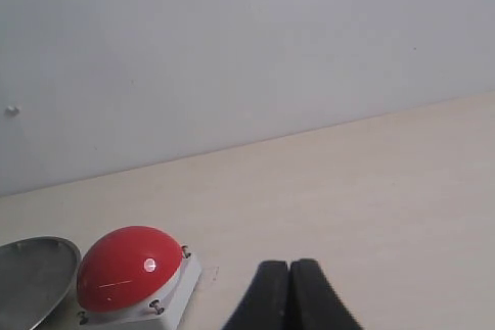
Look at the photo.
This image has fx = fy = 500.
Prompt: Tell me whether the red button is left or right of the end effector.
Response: Pretty sure it's left.

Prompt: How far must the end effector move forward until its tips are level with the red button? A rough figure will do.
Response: 10 inches along the approach axis.

